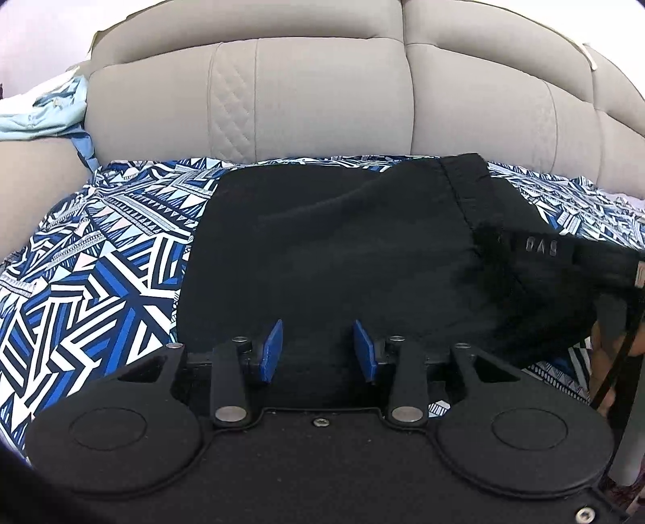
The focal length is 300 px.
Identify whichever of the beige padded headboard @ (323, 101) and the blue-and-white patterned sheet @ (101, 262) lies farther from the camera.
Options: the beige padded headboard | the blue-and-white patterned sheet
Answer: the beige padded headboard
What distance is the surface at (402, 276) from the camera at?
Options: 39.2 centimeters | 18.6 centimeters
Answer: 18.6 centimeters
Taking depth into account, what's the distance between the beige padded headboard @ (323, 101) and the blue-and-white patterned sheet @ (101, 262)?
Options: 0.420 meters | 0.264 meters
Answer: 0.420 meters
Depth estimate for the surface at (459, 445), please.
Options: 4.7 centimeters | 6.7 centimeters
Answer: 4.7 centimeters
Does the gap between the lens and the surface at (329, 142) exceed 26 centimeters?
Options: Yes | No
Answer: Yes
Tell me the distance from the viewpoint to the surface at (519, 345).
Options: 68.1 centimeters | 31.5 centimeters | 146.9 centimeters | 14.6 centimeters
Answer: 14.6 centimeters
